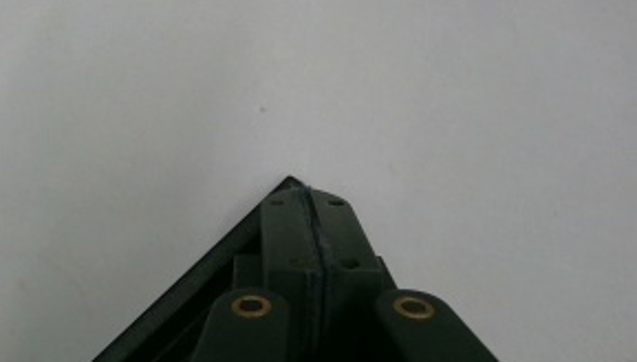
The camera's distance to the surface at 611,186 comes out to 6 inches.
The camera's distance to the surface at 569,201 comes out to 5 inches.
The camera's distance to the surface at 519,299 comes out to 5 inches.
